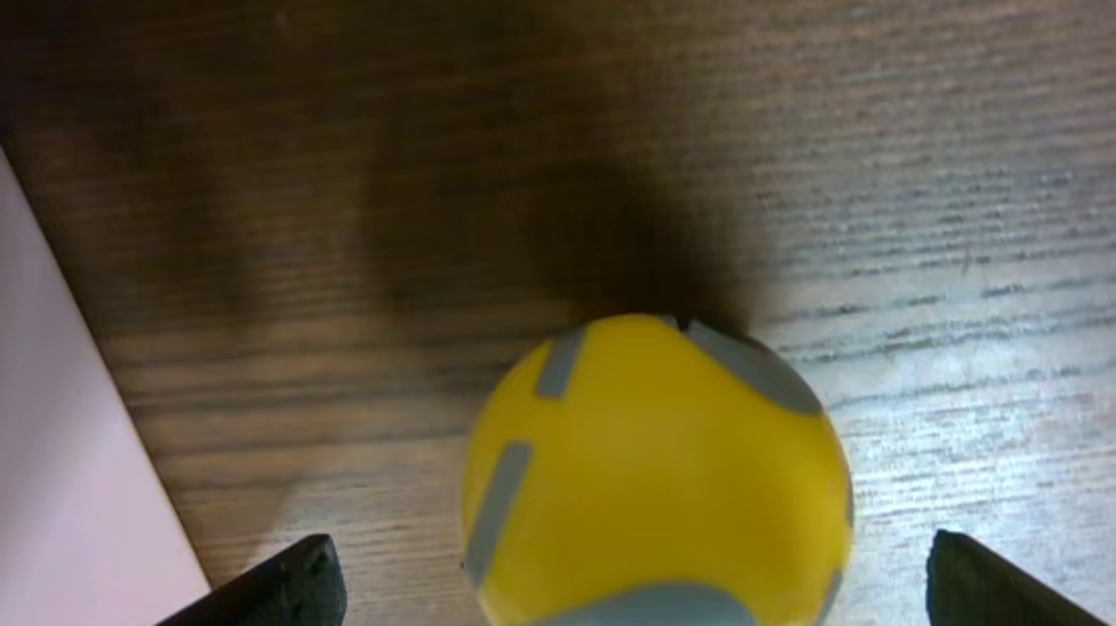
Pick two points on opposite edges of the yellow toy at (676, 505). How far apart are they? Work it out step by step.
Actual size ≈ 5.4 cm
Edges: (462, 505), (852, 505)
Apparent size = 852 − 462 = 390 px
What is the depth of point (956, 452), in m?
0.131
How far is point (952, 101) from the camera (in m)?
0.103
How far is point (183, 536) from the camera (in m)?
0.141
